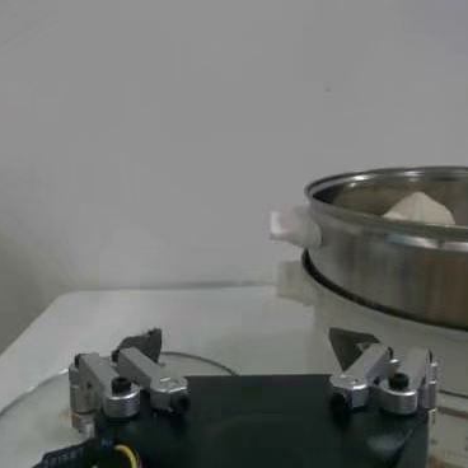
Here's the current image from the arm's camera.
Tell me if the handle seen at (293, 227) would slide into a 0.1m opening without touching the sides.
[1] No
[2] Yes
2
